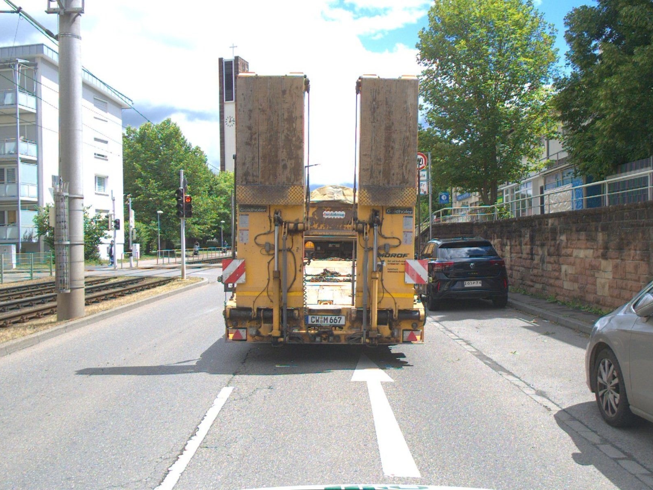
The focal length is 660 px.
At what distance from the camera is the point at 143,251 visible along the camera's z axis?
56.9m

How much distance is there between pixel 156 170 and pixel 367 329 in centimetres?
6344

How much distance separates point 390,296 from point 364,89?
247cm

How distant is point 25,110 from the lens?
43.6 meters

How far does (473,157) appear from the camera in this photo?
23883 millimetres

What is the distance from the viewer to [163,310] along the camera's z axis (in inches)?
572

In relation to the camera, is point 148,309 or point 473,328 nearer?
point 473,328

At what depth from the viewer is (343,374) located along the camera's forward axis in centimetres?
782

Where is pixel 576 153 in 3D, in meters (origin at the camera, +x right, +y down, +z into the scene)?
(7.40, -2.59, 19.34)

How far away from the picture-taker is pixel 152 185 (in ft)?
206

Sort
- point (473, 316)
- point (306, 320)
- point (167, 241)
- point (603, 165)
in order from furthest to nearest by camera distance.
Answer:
point (167, 241) > point (603, 165) > point (473, 316) > point (306, 320)

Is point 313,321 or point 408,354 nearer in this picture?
point 313,321

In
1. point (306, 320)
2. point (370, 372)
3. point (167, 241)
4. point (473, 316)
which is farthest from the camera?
point (167, 241)

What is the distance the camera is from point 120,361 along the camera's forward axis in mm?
8472

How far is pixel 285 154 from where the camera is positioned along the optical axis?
809 cm

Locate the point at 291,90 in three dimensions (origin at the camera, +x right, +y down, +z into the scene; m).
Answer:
(-0.43, -1.81, 8.08)

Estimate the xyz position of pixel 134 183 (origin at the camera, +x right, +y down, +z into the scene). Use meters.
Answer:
(-19.49, -5.97, 67.34)

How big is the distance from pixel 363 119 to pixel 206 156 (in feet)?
207

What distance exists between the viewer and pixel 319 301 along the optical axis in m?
8.57

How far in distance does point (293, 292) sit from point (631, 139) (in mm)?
11260

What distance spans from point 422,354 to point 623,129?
384 inches

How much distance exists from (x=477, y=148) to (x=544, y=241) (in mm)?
10406

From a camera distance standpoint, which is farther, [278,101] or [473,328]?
[473,328]
